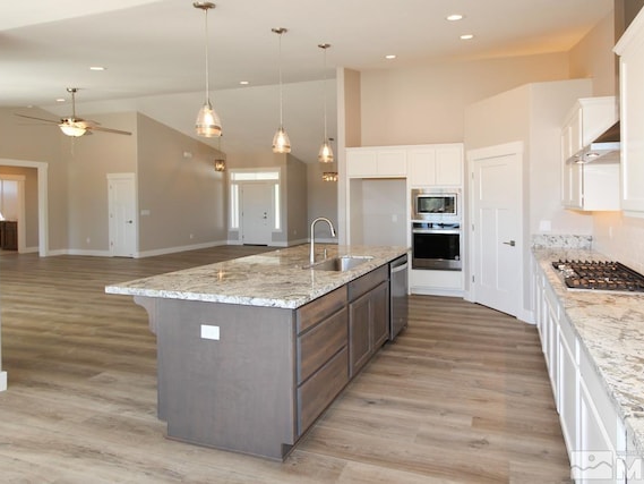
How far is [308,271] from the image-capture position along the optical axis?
3.59 meters

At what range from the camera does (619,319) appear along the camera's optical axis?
2.15 metres

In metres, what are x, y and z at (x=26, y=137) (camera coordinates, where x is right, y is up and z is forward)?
(-7.17, 2.53, 11.73)

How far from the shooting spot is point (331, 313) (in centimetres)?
315

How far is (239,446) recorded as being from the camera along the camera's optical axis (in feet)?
9.02

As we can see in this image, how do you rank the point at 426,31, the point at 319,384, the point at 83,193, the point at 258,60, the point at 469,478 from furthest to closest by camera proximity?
the point at 83,193 > the point at 258,60 > the point at 426,31 > the point at 319,384 > the point at 469,478

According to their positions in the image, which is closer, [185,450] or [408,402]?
[185,450]

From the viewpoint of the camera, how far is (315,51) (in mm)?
6314

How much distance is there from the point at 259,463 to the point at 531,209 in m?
4.31

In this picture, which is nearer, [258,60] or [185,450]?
[185,450]

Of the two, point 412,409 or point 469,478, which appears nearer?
point 469,478

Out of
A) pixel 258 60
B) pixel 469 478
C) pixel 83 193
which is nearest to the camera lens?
pixel 469 478

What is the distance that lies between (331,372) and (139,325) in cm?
332

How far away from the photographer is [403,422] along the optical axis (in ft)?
10.2

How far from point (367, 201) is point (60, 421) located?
5754 millimetres

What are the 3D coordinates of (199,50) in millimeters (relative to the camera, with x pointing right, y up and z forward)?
(-1594, 2495, 6283)

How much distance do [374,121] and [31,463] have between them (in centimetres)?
638

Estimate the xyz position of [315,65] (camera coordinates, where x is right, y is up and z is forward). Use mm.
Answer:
(-99, 2588, 7044)

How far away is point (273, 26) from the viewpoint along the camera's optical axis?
5294 millimetres

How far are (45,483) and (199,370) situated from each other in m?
0.92

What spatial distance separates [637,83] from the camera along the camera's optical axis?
2195mm

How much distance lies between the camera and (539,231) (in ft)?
18.2

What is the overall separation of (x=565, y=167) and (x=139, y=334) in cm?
480
